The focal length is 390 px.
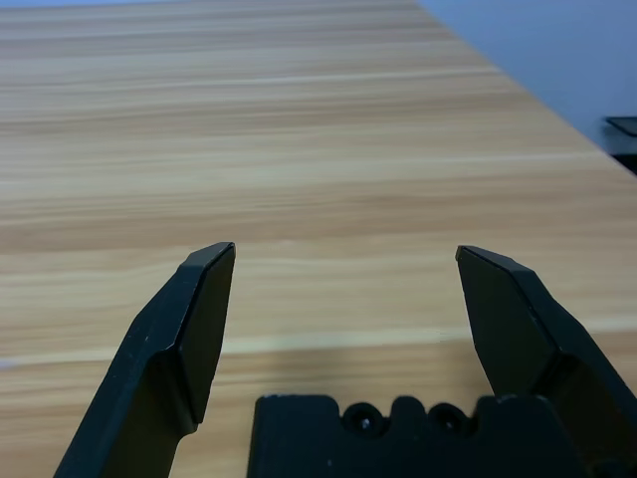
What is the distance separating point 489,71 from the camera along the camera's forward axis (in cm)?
41.8

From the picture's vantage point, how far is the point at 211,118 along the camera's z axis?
14.72 inches

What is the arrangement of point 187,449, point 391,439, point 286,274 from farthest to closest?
1. point 286,274
2. point 187,449
3. point 391,439

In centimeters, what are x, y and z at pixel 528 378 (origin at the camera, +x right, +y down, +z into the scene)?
(4.6, 3.0, 8.4)

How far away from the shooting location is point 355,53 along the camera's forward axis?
489mm

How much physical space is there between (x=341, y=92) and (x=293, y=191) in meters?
0.18

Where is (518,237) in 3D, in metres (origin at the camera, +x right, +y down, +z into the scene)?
(0.116, 0.000, 0.222)

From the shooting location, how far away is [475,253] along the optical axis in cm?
11.6

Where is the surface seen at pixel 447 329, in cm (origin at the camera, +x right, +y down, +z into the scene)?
(6.1, 4.2, 17.9)

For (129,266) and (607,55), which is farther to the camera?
(607,55)

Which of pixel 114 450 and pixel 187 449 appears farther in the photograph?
pixel 187 449

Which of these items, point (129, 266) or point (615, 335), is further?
point (129, 266)

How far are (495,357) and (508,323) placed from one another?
0.01 meters

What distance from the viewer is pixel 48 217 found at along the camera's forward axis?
27.2cm

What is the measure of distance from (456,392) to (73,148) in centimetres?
36.4

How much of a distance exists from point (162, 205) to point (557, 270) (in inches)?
9.58

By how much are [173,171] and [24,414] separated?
0.19 metres

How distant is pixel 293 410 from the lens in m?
0.06

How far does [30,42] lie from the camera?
0.57 m

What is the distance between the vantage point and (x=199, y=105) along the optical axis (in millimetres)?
402

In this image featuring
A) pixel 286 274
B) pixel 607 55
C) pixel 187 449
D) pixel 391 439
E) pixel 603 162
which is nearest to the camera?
pixel 391 439

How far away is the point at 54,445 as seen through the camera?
15.2cm

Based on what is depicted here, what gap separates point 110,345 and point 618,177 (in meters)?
0.32
